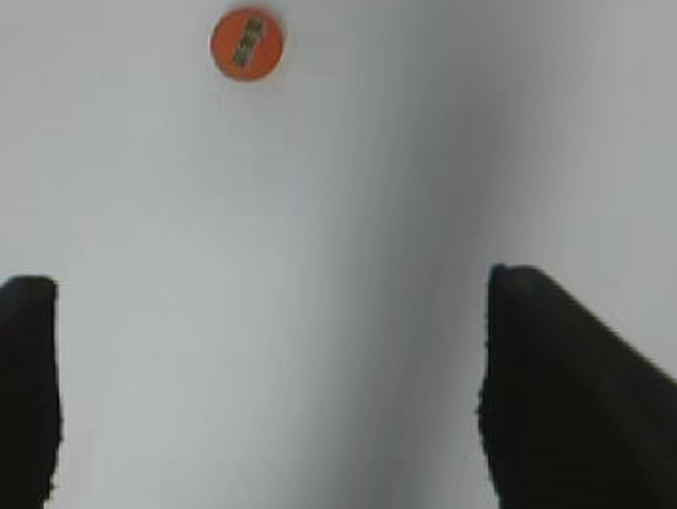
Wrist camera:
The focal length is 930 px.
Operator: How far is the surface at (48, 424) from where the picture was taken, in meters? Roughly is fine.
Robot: 0.11
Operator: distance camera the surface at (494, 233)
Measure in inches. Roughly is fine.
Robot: 15
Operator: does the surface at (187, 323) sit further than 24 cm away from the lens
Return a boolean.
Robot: true
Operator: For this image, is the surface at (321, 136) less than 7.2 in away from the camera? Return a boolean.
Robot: false
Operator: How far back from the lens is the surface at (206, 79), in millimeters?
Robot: 376
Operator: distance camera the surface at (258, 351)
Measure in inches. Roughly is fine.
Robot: 15
